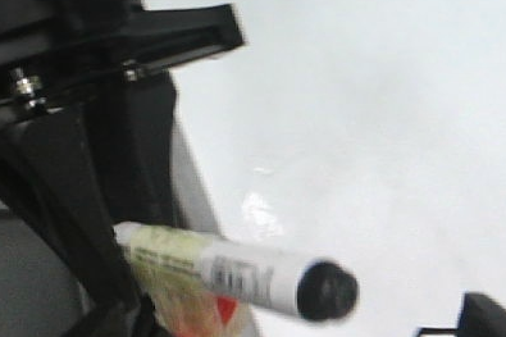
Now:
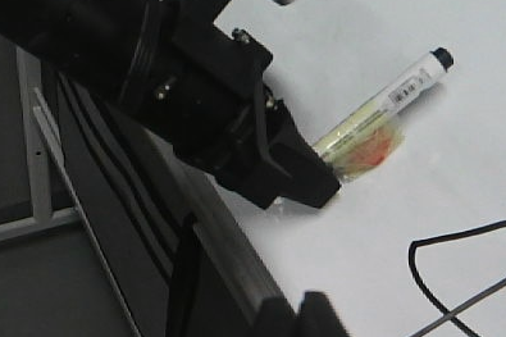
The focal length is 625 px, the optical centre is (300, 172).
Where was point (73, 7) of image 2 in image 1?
moved
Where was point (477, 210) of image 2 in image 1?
hidden
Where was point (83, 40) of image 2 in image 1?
moved
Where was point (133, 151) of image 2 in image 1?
hidden
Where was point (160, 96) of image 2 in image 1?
moved
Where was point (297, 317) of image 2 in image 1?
on the gripper
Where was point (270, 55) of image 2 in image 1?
moved
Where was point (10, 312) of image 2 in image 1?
out of view
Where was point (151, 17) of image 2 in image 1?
moved
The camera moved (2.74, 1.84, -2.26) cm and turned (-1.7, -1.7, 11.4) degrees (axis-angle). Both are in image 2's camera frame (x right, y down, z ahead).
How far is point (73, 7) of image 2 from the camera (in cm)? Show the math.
Match in image 1: it moved, so can't triangulate
Depth ≈ 26.3 cm
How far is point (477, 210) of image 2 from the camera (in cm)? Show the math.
Match in image 1: hidden, so can't triangulate
Depth ≈ 34.0 cm
